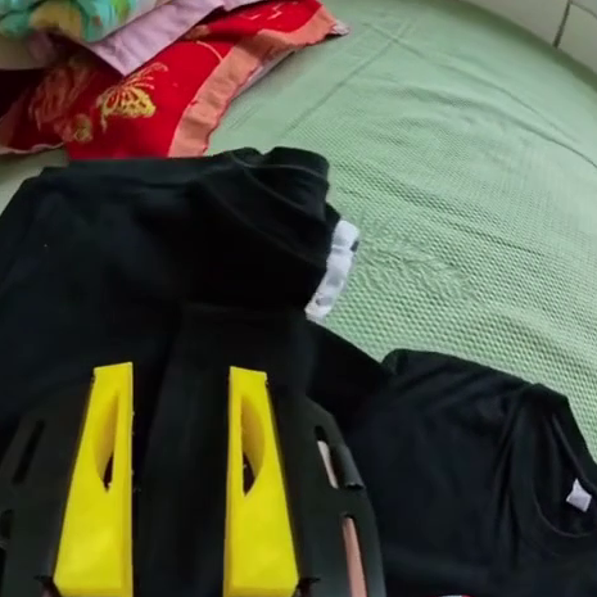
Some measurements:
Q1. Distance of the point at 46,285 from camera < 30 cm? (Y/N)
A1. Y.

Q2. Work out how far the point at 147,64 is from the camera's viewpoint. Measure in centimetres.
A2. It's roughly 49.4 cm from the lens.

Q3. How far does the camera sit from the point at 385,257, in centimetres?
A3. Somewhere near 42.4 cm.

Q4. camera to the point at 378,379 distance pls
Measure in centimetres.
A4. Around 31.4 cm.

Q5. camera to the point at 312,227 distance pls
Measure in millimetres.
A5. Roughly 232 mm.

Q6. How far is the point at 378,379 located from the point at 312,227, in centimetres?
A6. Close to 15.1 cm.

